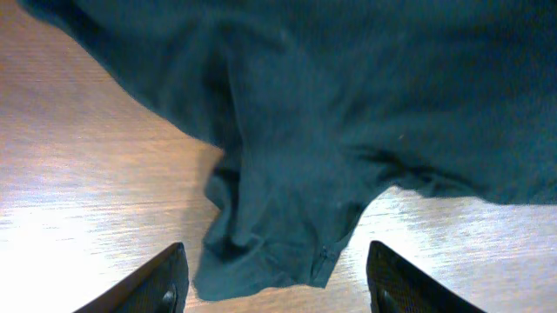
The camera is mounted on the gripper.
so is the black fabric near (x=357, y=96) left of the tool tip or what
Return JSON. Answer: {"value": false}
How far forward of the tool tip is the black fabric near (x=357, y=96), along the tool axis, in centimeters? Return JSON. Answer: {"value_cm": 9.0}
